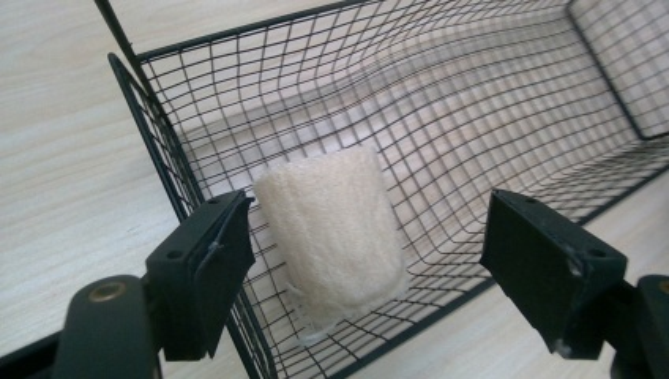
Grasp planning: width of the cream sponge at (332, 229)? No need to be exact. Spell it out.
Six centimetres.
Report the depth value at the cream sponge at (332, 229). No need to be exact. Spell it out.
Fifteen centimetres.
